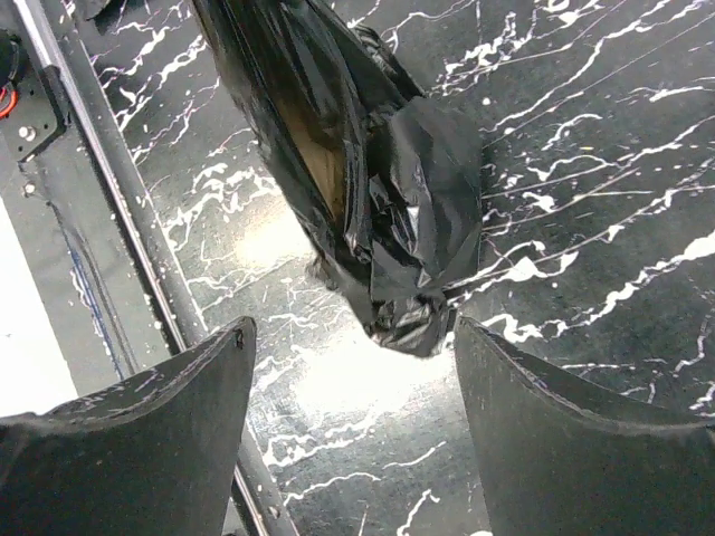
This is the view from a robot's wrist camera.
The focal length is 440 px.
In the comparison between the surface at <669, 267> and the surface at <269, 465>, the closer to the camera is the surface at <669, 267>.
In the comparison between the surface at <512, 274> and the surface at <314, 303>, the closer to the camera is the surface at <512, 274>.
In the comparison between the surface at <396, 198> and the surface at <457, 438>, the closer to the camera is the surface at <396, 198>.
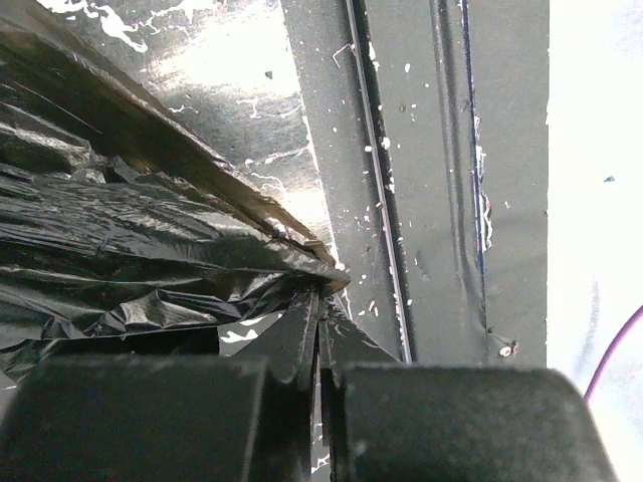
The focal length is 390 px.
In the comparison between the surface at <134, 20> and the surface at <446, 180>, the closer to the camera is the surface at <134, 20>.
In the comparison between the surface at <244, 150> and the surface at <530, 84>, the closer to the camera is the surface at <244, 150>.
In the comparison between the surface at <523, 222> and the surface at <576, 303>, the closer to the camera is the surface at <523, 222>.
